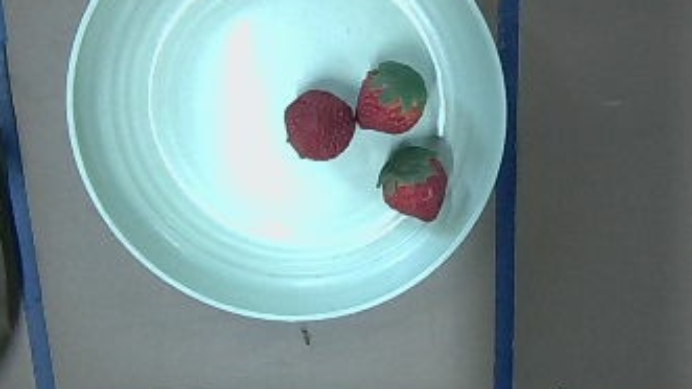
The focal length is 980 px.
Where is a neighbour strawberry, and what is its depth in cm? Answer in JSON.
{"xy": [320, 124], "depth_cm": 43.2}
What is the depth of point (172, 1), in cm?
43.6
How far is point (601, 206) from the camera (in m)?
0.480
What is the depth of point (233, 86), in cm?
45.4
